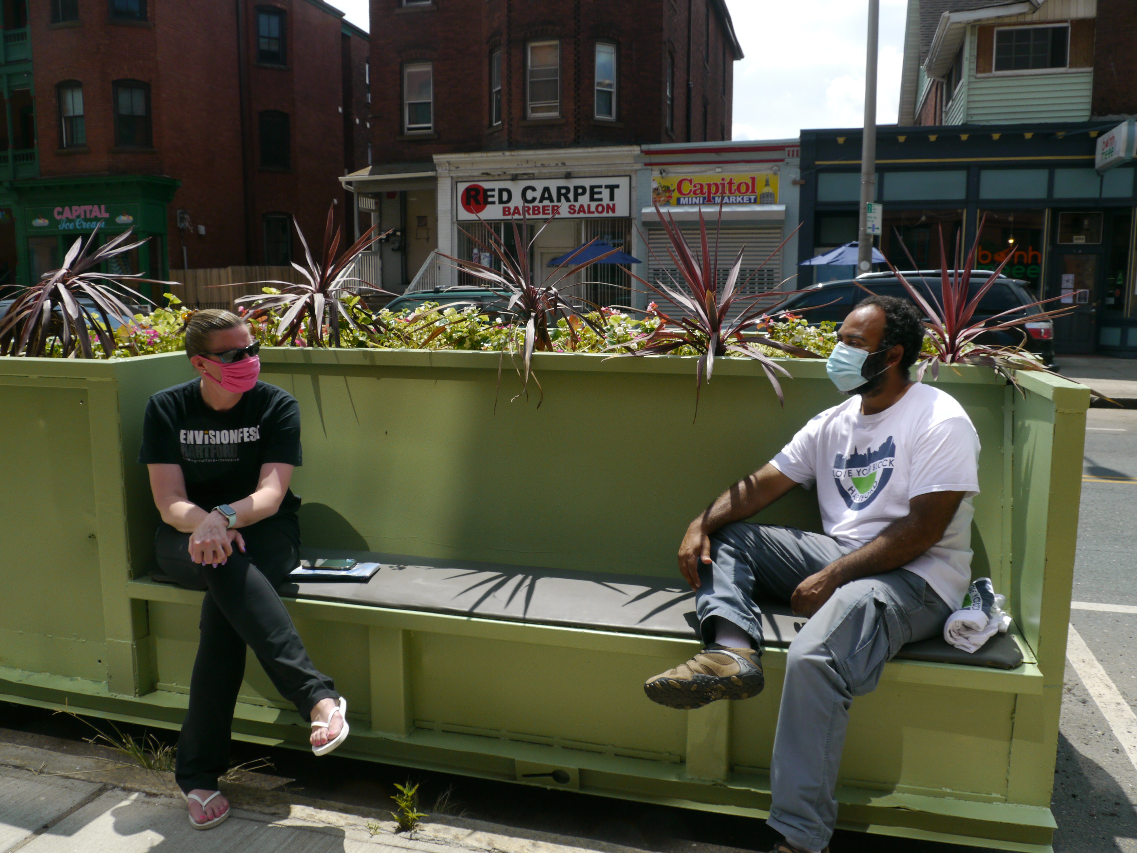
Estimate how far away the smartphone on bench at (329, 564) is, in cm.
342.4
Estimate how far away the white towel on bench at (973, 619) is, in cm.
272.5
